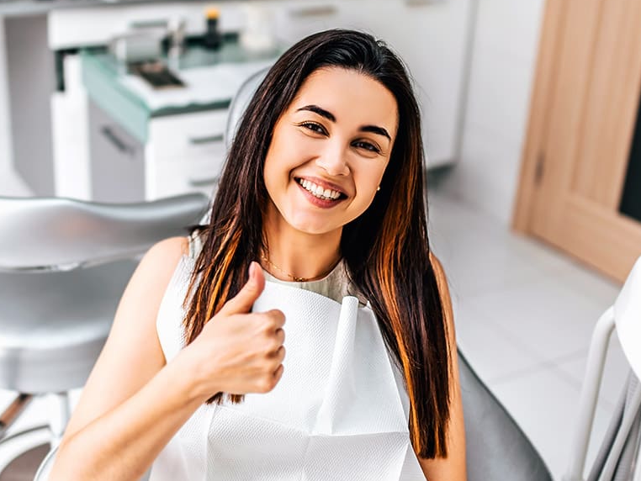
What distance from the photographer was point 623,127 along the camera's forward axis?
284 centimetres

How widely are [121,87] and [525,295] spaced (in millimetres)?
1396

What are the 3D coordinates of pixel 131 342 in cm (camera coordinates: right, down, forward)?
(-23, 12, 108)

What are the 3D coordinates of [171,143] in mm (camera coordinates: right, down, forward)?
(-364, -237, 2203)

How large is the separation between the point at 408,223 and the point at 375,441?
10.9 inches

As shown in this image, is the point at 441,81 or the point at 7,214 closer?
the point at 7,214

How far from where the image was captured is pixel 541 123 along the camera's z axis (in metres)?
3.10

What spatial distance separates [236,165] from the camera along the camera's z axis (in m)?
1.11

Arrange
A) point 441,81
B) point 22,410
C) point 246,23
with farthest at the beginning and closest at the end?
point 441,81 → point 246,23 → point 22,410

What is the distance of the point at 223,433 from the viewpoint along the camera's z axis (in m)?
1.08

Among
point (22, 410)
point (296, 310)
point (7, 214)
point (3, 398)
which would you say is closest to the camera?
point (296, 310)

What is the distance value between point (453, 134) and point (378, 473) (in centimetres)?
245

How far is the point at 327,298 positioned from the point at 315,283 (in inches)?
2.2

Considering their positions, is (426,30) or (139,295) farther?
(426,30)

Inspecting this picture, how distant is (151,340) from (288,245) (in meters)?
0.21

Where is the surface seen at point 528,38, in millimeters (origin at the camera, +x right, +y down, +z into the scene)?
(708, -688, 3080)

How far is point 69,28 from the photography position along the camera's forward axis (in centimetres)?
244

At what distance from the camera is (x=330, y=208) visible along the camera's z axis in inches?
41.7

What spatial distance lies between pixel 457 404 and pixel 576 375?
53.8 inches

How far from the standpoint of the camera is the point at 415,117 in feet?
3.64

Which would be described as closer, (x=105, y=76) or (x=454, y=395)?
(x=454, y=395)

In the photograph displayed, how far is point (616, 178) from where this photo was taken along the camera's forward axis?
2906 mm

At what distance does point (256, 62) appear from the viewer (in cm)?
254
